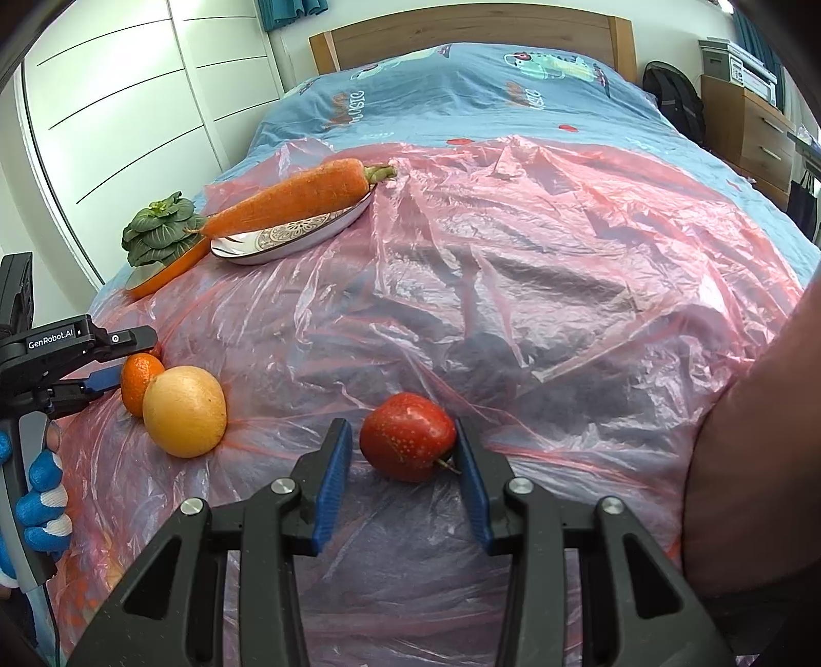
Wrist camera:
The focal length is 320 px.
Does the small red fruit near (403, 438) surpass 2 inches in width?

No.

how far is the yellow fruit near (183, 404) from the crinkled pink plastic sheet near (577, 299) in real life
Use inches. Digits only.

7.7

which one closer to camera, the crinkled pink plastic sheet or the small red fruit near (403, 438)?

small red fruit

